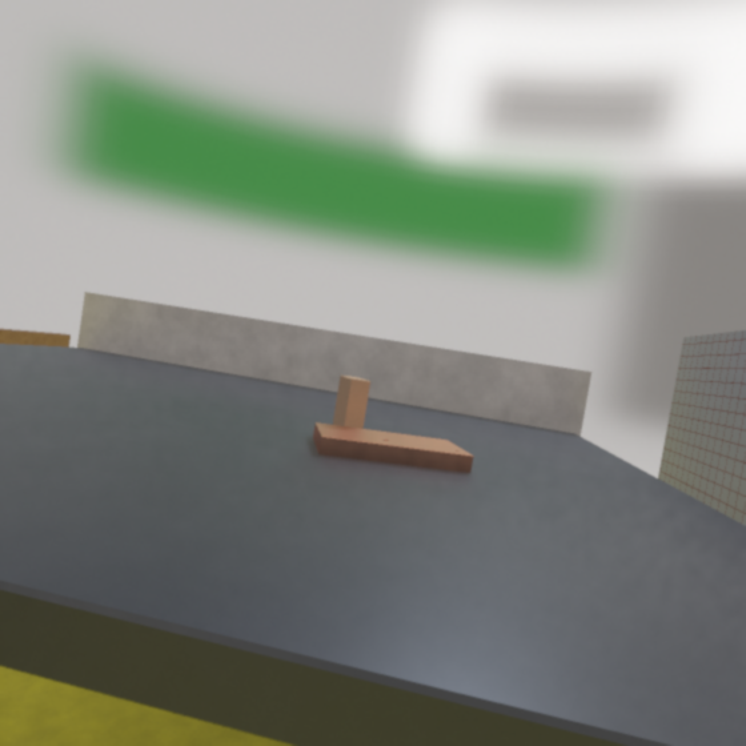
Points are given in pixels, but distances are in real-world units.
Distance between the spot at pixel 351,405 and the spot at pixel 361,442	0.090 m
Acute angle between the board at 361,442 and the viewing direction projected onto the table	79°
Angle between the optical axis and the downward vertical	88°
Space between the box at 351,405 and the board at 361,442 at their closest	0.007 m
